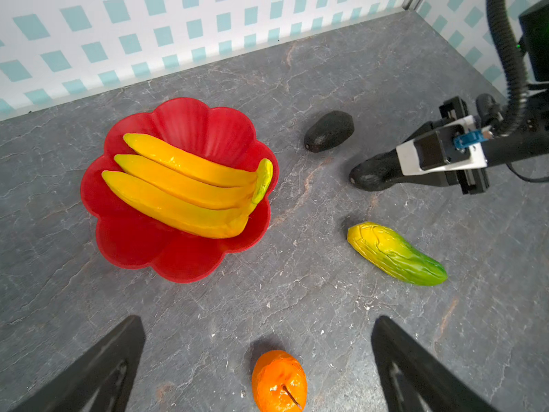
(1) Cropping away the lower part of the picture bit by bit, which of the small orange at (279, 375) or the yellow-green fruit at (375, 241) is the last to remain? Format: JSON
Solution: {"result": "the yellow-green fruit"}
(2) To give the yellow-green fruit at (375, 241) more sideways clearance from the small orange at (279, 375), which way should the yellow-green fruit at (375, 241) be slid in the image, right or left? Format: JSON
Solution: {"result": "right"}
(3) Which of the gripper's sides, left or right, faces away from the yellow-green fruit at (375, 241) from the wrist camera's view? Format: JSON
Solution: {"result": "left"}
